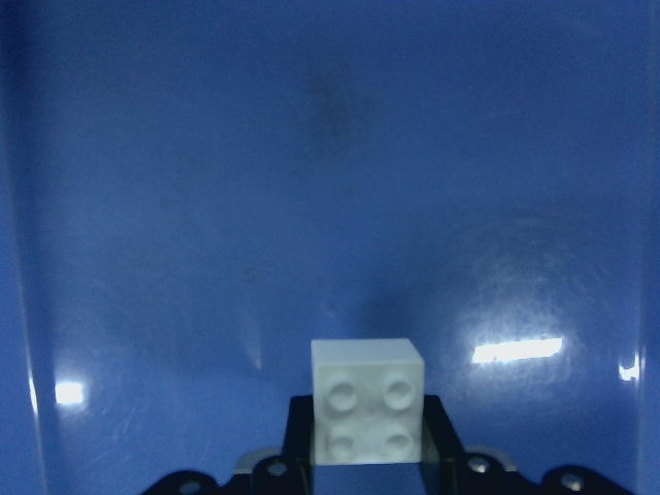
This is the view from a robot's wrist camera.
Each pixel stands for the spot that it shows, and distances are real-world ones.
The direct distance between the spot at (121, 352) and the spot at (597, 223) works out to 16.9 cm.
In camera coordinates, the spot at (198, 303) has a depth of 16.3 cm.
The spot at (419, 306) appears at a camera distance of 16.4 cm.
